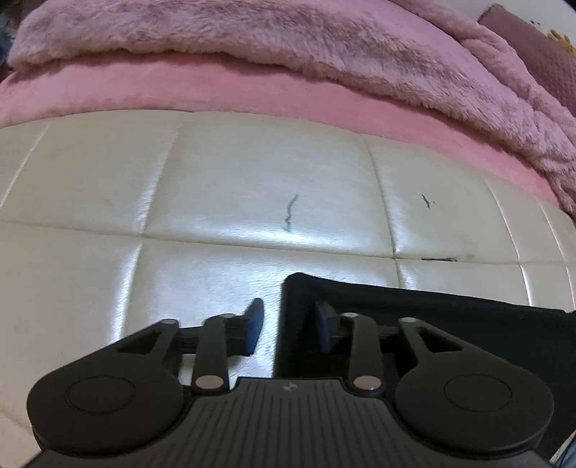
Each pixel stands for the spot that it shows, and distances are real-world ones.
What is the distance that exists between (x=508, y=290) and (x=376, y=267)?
0.608 ft

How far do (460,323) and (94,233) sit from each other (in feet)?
0.995

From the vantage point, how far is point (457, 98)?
0.990 feet

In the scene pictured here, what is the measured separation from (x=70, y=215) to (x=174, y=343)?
0.620 feet

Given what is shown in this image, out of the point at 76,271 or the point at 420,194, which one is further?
the point at 420,194

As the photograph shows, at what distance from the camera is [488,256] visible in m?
0.240

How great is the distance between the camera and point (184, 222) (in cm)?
19.4

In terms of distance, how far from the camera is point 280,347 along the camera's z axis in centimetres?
15.5

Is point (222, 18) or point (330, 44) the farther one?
point (330, 44)

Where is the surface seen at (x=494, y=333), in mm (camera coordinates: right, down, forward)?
(182, 82, 174)

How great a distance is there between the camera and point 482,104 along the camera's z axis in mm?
309

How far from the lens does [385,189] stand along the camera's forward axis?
250 mm

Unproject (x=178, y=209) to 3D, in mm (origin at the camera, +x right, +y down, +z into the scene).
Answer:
(-87, -25, 198)

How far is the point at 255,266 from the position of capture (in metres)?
0.189

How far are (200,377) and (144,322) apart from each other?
0.120 m

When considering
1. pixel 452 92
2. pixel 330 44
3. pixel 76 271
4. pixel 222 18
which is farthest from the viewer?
pixel 452 92

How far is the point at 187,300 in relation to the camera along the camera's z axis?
16.8 cm
